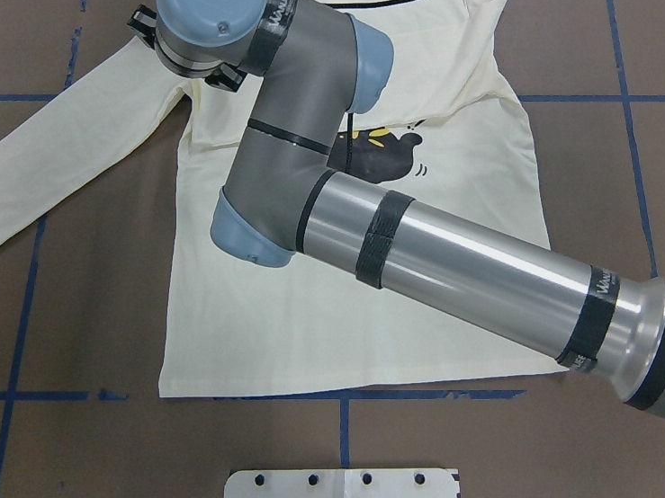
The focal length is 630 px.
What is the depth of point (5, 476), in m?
0.720
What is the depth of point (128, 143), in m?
0.864
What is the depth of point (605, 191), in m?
0.857
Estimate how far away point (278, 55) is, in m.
0.500
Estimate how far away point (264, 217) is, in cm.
50.6
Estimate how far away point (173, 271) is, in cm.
80.9
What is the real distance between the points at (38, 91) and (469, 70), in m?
0.615
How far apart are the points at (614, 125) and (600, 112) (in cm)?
2.6
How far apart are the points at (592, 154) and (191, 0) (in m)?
0.621
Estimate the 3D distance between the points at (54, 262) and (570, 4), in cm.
82.8
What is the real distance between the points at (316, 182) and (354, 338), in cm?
33.9
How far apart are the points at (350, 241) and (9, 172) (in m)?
0.598
